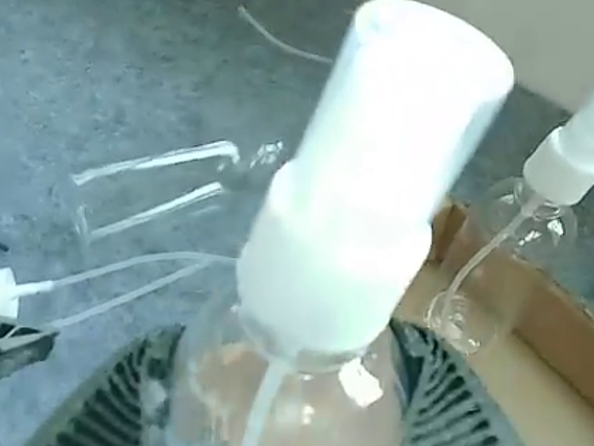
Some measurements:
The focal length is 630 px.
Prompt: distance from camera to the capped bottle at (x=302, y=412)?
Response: 3.9 inches

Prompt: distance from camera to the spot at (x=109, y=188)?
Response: 13.3 inches

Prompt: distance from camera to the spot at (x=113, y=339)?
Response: 11.3 inches

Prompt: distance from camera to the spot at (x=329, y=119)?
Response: 3.4 inches

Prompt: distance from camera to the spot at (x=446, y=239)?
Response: 12.6 inches

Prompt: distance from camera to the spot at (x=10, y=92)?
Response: 14.5 inches

